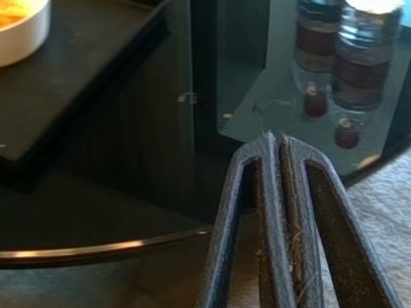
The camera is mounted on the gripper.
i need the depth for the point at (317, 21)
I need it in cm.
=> approx. 61.8 cm
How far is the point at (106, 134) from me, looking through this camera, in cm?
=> approx. 51.3 cm
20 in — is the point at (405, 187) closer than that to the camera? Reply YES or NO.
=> NO
